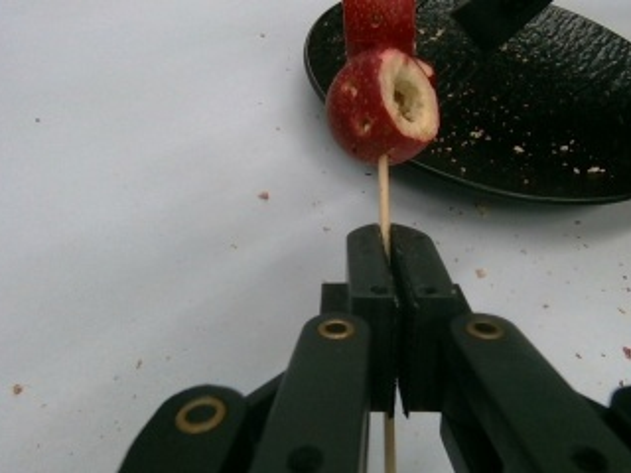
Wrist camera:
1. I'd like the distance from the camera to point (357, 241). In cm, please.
10.0
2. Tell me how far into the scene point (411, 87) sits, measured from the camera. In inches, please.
3.5
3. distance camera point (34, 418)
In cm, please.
13.0
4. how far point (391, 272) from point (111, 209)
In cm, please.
13.5
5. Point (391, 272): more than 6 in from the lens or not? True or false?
False
